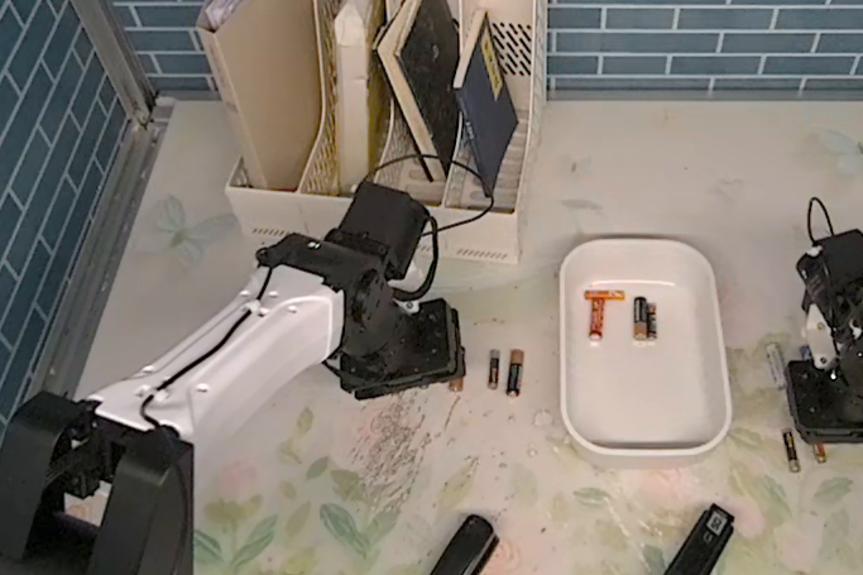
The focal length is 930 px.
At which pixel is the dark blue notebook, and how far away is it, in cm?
(482, 108), 103.5 cm
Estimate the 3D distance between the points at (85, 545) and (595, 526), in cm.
53.0
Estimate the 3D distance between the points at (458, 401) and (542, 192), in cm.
29.2
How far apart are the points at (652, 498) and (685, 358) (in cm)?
15.7
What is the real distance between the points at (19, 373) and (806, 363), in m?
0.818
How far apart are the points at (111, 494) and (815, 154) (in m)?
0.941
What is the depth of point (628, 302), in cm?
103.3
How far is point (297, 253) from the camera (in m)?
0.654
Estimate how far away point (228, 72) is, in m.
0.891
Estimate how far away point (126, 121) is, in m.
1.266
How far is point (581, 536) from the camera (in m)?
0.871
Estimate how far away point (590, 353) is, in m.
1.001
